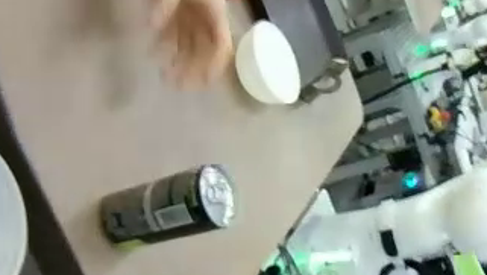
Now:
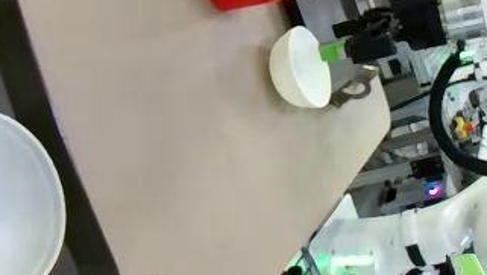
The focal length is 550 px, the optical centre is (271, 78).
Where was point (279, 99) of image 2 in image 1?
[248, 97]
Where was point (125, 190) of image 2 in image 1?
[90, 196]
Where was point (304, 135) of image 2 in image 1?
[274, 132]
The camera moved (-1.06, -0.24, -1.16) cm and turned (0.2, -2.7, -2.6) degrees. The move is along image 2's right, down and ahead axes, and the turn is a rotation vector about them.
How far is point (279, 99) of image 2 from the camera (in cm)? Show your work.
Match in image 1: (248, 97)
Lens distortion: small
With the camera's turn undone = (248, 97) rotated by (-0.2, 2.7, 2.6) degrees = (273, 98)
Disparity in x = 273 - 279 = -6 px, too small to triangulate
Estimated depth: about 77.5 cm
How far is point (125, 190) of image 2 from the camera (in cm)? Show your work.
Match in image 1: (90, 196)
Lens distortion: too large to triangulate
Estimated depth: about 48.1 cm
